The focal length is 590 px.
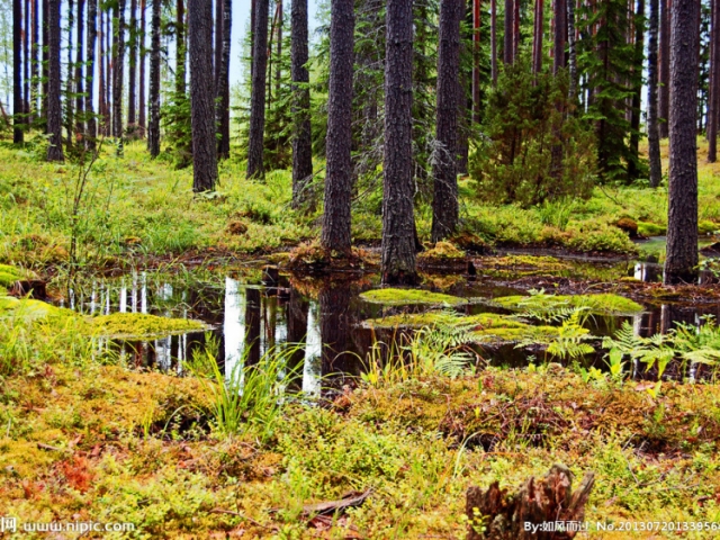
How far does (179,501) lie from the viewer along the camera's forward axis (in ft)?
8.49

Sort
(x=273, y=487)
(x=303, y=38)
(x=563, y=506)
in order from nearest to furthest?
(x=563, y=506)
(x=273, y=487)
(x=303, y=38)

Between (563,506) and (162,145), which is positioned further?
(162,145)

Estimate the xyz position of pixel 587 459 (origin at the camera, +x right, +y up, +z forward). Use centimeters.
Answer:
(130, -109, 338)

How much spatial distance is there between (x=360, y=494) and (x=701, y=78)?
44.8 m

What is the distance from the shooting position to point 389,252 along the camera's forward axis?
33.4 feet

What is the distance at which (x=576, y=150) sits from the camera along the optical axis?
17.1 meters

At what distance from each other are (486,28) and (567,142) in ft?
54.1

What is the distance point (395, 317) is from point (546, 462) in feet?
13.9

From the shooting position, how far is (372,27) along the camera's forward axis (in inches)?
595

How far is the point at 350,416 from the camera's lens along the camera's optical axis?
13.2ft

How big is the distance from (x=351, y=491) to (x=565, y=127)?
52.2 feet

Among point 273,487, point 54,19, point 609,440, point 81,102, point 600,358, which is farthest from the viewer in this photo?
point 81,102

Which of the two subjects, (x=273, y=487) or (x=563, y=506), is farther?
(x=273, y=487)

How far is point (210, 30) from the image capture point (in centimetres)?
2242

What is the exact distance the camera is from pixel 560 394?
427cm

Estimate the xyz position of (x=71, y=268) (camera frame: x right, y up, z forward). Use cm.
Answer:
(-432, 3, 884)

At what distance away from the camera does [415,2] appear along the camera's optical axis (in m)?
15.6

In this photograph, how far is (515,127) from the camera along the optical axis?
1728cm

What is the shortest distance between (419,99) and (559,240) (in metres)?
5.28

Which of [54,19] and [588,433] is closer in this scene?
[588,433]

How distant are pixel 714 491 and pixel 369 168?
1149 centimetres

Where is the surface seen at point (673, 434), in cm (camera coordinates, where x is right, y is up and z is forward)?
(200, -105, 376)
